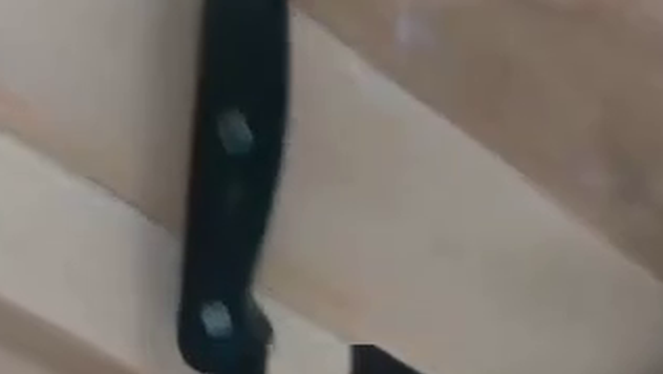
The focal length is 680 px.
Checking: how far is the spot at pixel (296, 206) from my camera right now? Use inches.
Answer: Approx. 5.9 inches.
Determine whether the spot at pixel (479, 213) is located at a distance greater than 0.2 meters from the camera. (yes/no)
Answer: No.
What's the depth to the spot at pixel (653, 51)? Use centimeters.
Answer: Approx. 14.5 centimeters.
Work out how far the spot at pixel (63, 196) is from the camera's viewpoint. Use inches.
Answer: Approx. 5.7 inches.
